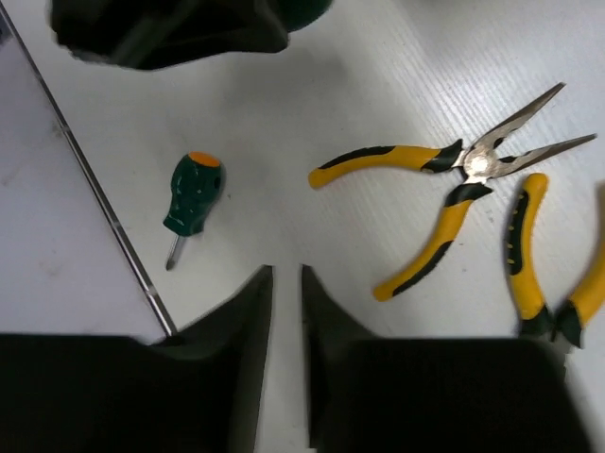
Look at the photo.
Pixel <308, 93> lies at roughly 250 millimeters from the camera.
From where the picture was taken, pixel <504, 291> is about 227 millimeters away.
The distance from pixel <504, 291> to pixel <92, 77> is 349 millimeters.
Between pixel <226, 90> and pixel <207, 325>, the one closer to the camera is pixel <207, 325>.
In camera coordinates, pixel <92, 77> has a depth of 302 millimeters.
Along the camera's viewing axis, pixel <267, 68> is 257 millimeters out.
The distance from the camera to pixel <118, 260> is 313 millimeters.
